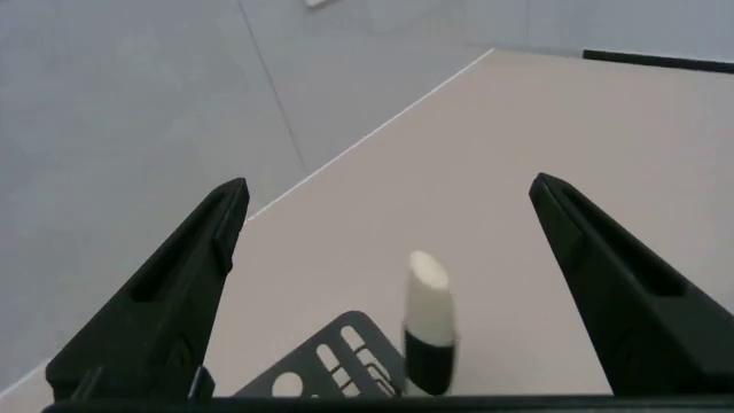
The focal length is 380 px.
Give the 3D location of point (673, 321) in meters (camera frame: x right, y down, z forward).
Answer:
(0.059, 0.021, 0.072)

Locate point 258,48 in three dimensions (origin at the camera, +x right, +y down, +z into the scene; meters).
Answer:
(-0.121, -0.181, 0.417)

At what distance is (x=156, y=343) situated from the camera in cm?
6.8

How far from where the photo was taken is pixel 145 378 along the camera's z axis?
0.210ft

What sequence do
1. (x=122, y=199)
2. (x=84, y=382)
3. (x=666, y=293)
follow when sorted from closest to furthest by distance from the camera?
(x=84, y=382), (x=666, y=293), (x=122, y=199)

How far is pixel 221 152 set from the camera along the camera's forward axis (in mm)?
431

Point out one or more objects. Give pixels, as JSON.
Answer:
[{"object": "utensil handle", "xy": [428, 314]}]

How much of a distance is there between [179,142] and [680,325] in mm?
428

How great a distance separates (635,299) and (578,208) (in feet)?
0.115

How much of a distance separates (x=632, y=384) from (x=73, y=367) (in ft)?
0.360

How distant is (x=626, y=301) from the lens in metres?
0.081

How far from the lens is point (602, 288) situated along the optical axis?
90 millimetres

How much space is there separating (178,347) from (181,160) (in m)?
0.377

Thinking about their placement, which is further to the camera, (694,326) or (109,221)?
(109,221)

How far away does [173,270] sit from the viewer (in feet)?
0.286

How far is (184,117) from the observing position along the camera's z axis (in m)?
0.392

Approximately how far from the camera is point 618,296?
84 millimetres

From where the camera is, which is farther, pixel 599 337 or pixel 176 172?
pixel 176 172
